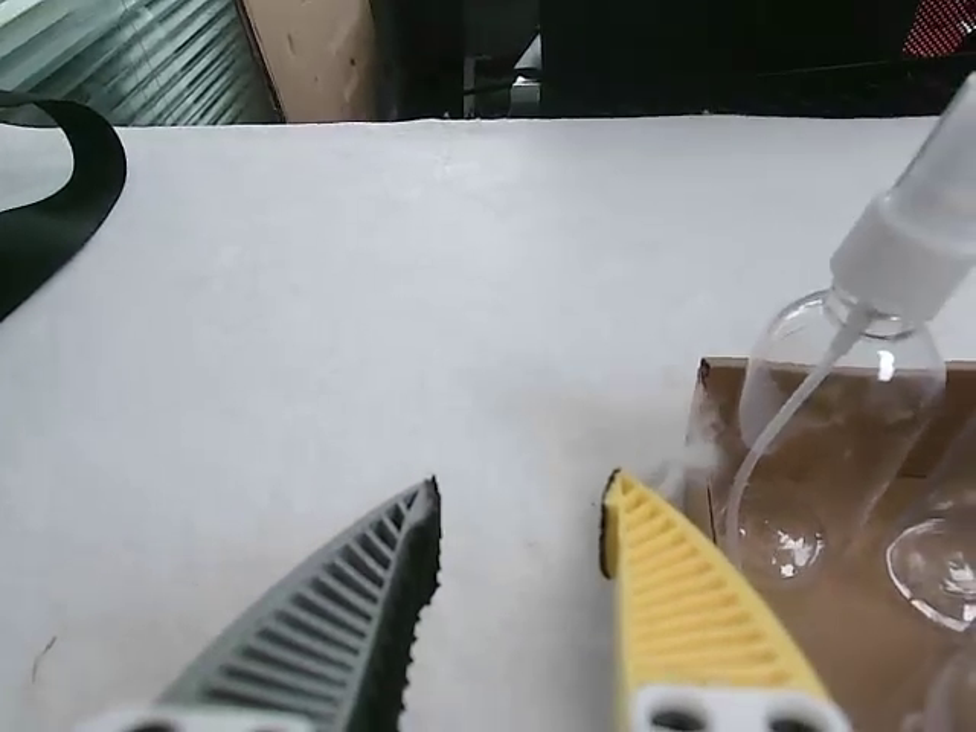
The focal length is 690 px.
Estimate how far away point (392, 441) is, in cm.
28.8
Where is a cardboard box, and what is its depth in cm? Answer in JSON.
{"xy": [873, 647], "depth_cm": 21.6}
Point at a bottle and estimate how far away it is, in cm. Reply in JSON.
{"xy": [821, 426], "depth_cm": 17.4}
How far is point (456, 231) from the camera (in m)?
0.39
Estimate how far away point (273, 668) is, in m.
0.09
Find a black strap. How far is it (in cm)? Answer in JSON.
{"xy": [46, 232], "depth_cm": 39.0}
